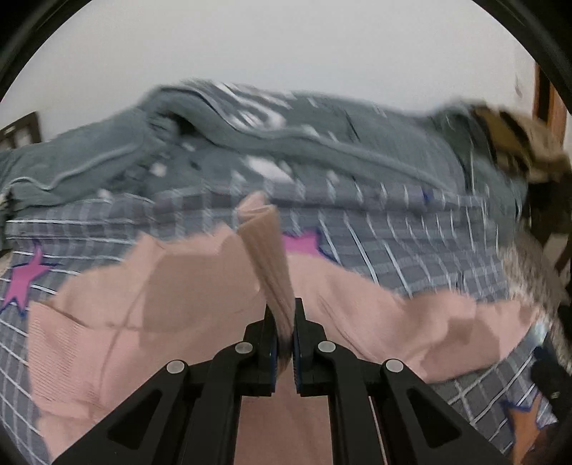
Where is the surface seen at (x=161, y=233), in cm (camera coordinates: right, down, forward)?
(-17.7, -2.3, 28.5)

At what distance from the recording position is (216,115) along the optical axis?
0.275 meters

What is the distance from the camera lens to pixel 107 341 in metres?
0.150

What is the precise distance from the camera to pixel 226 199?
0.291 meters

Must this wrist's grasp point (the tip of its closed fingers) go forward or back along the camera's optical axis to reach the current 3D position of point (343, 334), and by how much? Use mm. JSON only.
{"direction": "forward", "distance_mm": 65}

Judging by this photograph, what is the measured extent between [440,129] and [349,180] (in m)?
0.398

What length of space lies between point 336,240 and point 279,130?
7.53 inches

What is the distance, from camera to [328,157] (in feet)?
1.026

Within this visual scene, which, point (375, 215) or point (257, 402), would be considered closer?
point (257, 402)

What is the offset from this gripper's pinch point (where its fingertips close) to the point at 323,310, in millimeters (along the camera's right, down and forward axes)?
(41, 28, 86)

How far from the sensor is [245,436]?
11.9cm

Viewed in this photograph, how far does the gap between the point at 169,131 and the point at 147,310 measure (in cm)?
26.2

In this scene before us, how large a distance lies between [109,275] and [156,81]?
24.64 inches

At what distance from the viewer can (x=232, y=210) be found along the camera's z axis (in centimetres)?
30.5

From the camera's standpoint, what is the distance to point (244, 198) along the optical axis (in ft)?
0.954

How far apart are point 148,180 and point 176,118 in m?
0.106

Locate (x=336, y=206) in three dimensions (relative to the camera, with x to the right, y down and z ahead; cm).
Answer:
(7.8, -6.2, 30.9)

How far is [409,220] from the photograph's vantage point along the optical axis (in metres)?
0.351

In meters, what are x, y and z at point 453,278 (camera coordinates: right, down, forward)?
(0.261, 0.045, 0.262)

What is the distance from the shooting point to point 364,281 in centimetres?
24.9

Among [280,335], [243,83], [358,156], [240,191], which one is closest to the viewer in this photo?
[280,335]

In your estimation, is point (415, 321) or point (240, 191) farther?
point (240, 191)

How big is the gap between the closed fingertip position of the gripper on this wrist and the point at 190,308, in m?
0.114

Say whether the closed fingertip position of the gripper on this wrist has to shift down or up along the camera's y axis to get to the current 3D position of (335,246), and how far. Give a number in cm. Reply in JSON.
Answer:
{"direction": "up", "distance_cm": 3.7}

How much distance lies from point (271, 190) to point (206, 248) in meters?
0.115

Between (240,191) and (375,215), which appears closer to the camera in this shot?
(240,191)

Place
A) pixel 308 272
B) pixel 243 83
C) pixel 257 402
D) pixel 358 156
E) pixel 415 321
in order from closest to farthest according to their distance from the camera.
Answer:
pixel 257 402
pixel 415 321
pixel 308 272
pixel 358 156
pixel 243 83
